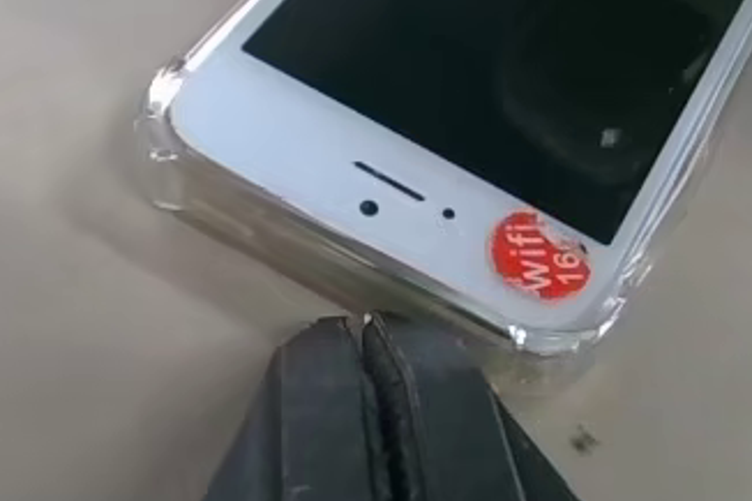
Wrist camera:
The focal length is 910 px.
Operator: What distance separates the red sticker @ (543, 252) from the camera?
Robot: approx. 106 millimetres
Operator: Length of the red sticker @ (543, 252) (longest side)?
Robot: approx. 12 millimetres
